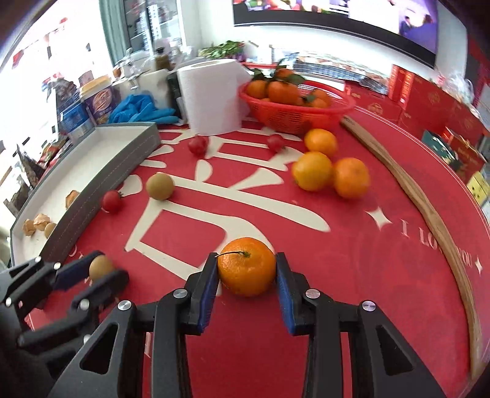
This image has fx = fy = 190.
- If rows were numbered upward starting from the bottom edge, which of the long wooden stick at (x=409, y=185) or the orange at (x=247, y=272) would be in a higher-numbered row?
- The long wooden stick.
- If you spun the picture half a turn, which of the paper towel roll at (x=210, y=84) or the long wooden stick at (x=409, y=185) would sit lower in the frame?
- The paper towel roll.
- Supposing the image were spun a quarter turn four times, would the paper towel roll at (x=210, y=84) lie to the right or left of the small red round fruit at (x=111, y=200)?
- Right.
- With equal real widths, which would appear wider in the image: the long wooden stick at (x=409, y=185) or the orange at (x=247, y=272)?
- The orange.
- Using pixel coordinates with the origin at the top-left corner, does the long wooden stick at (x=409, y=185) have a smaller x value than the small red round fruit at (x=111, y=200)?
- No.
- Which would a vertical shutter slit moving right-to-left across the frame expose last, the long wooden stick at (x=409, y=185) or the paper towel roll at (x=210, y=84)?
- The paper towel roll.
